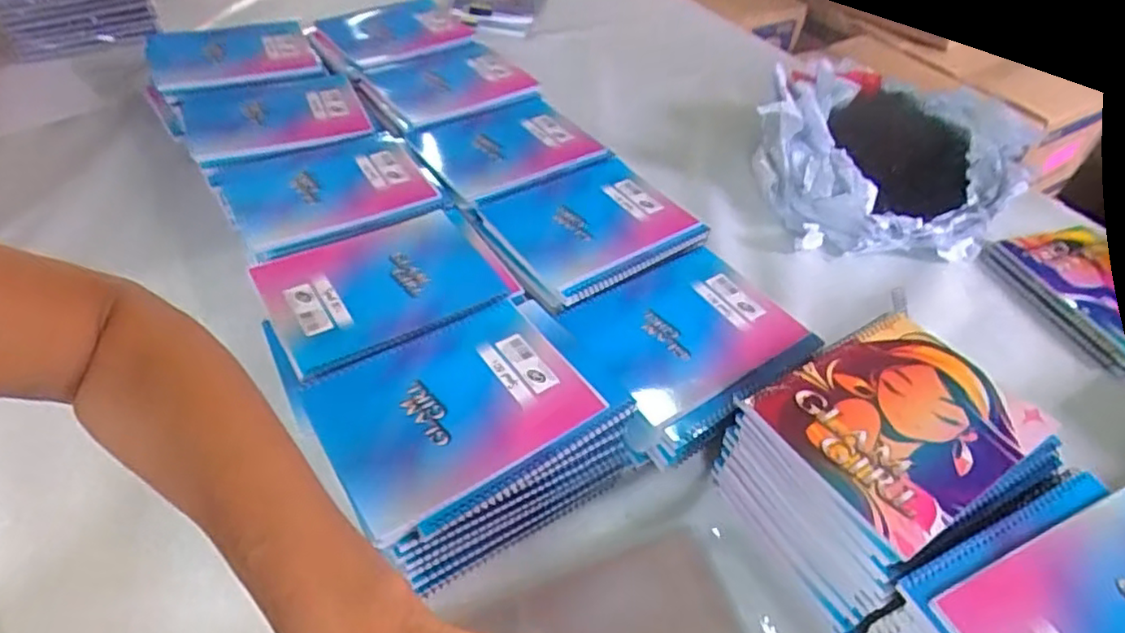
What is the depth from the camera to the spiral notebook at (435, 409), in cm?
51.4
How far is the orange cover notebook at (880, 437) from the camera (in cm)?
50.0
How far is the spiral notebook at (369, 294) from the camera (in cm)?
60.7
